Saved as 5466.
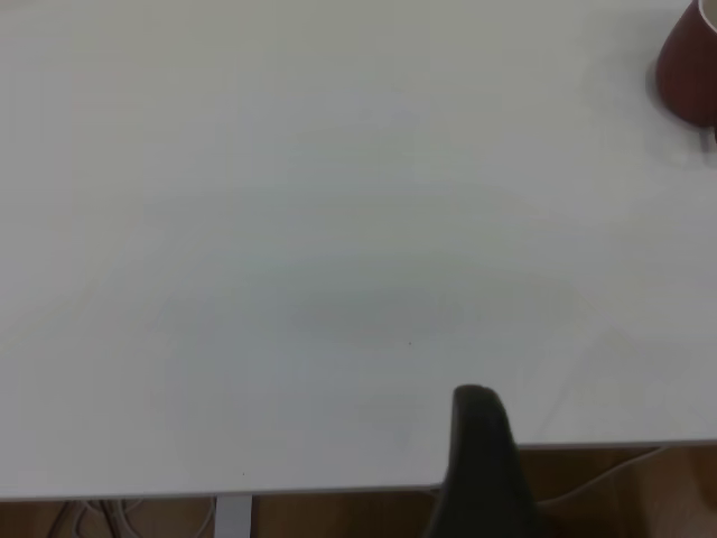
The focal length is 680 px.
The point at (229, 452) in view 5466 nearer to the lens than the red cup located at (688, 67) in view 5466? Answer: Yep
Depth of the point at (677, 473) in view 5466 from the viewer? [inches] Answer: 44.9 in
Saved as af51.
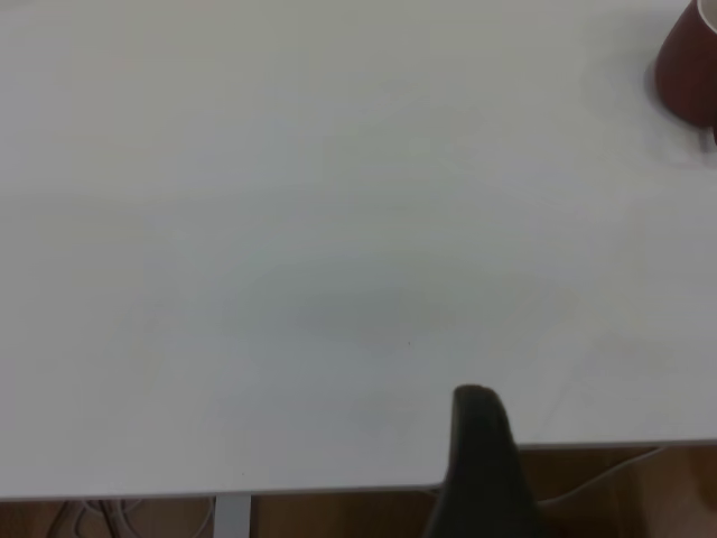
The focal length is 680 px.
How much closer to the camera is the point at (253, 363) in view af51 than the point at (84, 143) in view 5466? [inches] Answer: 3.2 in
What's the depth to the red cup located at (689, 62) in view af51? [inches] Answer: 20.7 in
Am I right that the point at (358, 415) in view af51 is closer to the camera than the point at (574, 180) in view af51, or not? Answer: Yep
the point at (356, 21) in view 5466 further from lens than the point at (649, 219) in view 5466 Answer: Yep
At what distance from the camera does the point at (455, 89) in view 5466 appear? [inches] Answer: 22.9 in
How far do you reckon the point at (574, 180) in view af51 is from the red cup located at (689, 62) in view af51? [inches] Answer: 4.7 in
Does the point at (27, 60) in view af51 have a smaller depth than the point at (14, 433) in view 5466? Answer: Nope
